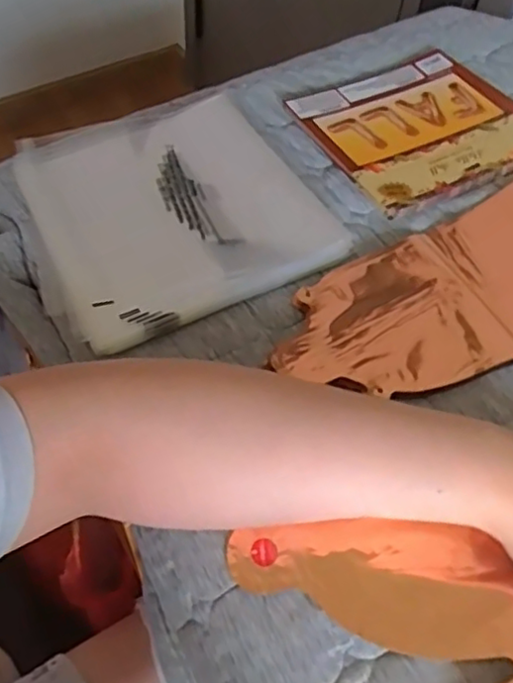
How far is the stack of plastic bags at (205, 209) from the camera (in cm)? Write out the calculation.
Edges: (61, 303), (319, 198)
Actual size ≈ 22.5 cm
Size in the image = √((319 - 61)² + (303 - 198)²) = 279 px
Focal length ≈ 650 px
Distance = focal length · actual size / size in the image = 650 · 22.5 / 279 = 52.4 cm
